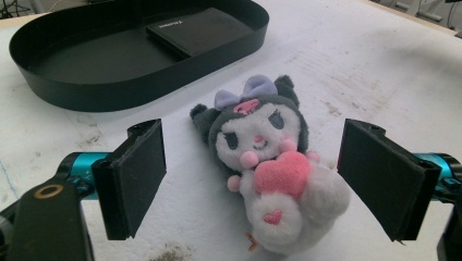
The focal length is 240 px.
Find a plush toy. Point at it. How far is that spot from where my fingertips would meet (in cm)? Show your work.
Where the fingertips would meet: pixel (251, 146), depth ≈ 11.4 cm
Plush toy: pixel (266, 163), depth ≈ 12.6 cm
Ahead = object depth − fingertip depth = 12.6 − 11.4 = 1.2 cm
Right of the fingertips ≈ 0.9 cm
Down from the fingertips ≈ 1.0 cm
Straight-line distance = √(ahead² + right² + down²) = √(1.2² + 0.9² + 1.0²) = 1.8 cm
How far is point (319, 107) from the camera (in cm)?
24.6
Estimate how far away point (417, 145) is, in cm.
22.5
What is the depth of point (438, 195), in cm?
7.0
